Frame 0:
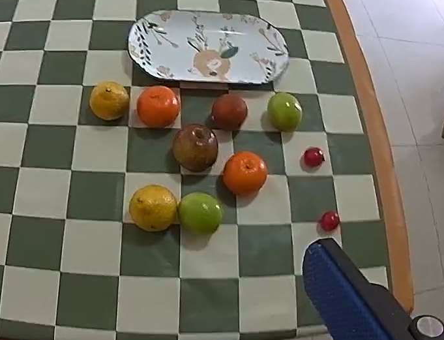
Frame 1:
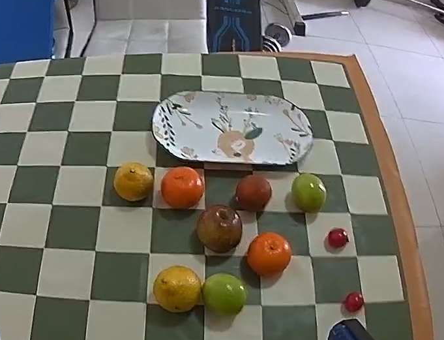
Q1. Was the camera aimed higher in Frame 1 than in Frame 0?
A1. Yes.

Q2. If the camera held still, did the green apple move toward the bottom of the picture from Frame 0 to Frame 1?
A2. Yes.

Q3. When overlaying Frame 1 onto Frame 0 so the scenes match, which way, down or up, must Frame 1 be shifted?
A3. Up.

